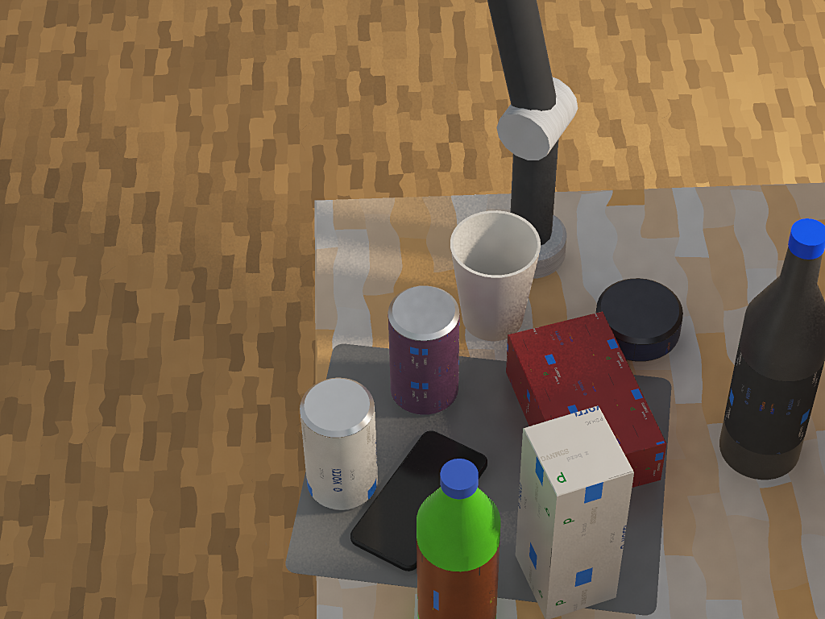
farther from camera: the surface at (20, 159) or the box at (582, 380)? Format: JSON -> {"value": "surface at (20, 159)"}
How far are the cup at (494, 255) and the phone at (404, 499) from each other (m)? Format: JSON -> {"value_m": 0.28}
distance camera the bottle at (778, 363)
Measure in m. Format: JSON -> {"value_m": 1.56}
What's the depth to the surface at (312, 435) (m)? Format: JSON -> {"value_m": 1.60}
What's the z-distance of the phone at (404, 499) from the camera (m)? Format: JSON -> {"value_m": 1.67}
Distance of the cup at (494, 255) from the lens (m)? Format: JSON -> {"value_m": 1.80}
